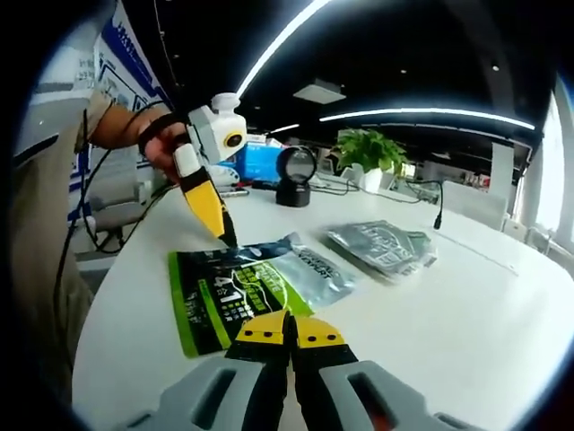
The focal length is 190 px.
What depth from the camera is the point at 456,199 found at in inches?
30.62

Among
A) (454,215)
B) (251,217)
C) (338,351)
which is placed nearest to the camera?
(338,351)

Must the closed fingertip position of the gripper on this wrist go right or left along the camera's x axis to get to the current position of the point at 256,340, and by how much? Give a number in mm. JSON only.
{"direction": "left", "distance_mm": 30}

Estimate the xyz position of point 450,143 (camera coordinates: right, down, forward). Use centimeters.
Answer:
(406.2, -208.3, 349.2)

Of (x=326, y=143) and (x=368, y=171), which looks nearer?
(x=368, y=171)

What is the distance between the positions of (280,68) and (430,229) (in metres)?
3.96

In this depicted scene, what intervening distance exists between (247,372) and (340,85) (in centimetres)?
441.4

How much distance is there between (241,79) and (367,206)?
4.53 m

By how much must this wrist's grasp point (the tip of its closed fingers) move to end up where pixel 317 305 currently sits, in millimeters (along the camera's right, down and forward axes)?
(5, 11, 11)

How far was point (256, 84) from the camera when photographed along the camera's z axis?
3.66 metres

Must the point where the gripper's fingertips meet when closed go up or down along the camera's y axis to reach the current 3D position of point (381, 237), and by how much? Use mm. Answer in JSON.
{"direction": "up", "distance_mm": 33}

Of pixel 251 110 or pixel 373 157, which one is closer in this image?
pixel 373 157

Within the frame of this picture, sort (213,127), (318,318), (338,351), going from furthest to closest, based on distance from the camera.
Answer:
(213,127), (318,318), (338,351)

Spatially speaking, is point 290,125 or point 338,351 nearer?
point 338,351

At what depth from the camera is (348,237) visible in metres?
0.25

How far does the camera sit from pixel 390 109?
3515 mm

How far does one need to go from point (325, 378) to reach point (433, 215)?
2.271 ft

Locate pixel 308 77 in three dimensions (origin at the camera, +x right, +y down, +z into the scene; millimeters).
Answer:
(219, -2983, 3110)

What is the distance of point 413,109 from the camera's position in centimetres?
311.4

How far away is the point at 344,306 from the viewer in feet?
0.46

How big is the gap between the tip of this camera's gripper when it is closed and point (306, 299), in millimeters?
19

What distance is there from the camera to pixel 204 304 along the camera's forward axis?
0.12 meters

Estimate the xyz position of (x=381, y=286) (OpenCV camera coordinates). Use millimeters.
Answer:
(83, 64, 167)

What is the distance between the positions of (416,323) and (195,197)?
226 millimetres

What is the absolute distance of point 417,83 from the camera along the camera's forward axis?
2139 mm

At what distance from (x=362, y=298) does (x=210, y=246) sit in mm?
178

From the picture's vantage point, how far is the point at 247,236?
0.832ft
